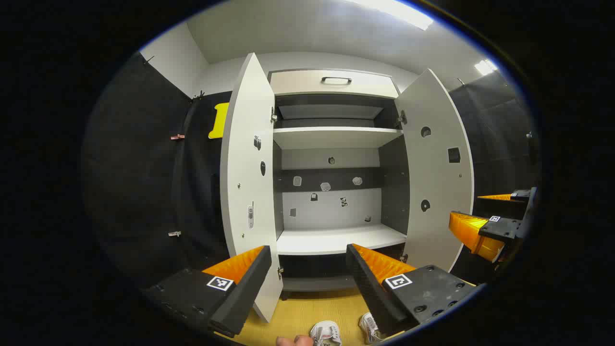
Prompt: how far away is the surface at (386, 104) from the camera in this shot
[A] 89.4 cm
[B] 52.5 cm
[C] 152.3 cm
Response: [B] 52.5 cm

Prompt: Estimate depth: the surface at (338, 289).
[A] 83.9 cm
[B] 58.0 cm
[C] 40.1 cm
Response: [C] 40.1 cm

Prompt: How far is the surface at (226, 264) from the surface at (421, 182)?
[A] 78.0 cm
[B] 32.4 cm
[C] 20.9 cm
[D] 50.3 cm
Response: [D] 50.3 cm

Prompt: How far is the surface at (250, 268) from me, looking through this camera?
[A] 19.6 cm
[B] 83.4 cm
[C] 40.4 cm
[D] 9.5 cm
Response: [D] 9.5 cm

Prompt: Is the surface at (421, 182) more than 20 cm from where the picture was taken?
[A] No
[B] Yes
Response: [B] Yes

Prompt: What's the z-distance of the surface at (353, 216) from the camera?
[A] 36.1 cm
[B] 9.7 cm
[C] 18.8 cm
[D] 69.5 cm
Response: [D] 69.5 cm

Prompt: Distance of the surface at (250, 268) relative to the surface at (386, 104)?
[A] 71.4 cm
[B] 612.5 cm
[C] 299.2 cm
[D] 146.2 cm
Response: [A] 71.4 cm

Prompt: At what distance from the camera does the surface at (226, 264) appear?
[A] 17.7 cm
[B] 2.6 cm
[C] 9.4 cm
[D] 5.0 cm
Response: [C] 9.4 cm

